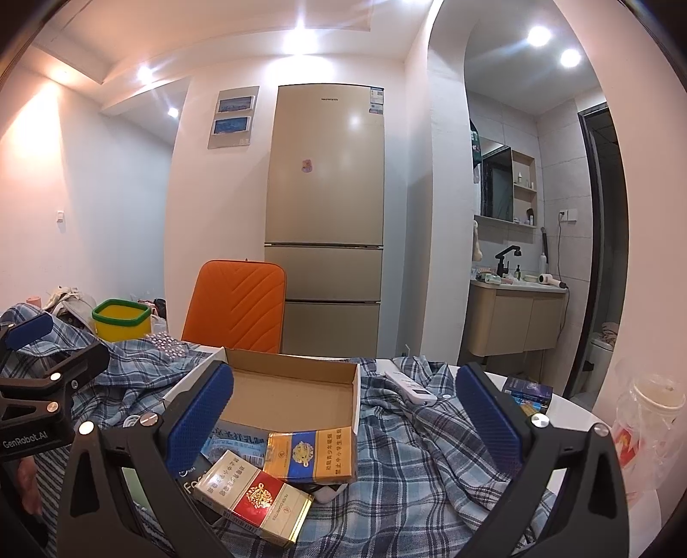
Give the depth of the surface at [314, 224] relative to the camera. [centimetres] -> Maybe 112.0 cm.
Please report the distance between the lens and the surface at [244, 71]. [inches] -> Maybe 55.5 in.
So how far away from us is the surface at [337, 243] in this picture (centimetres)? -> Somewhere near 113.7 cm.
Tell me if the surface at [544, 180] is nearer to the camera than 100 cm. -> no
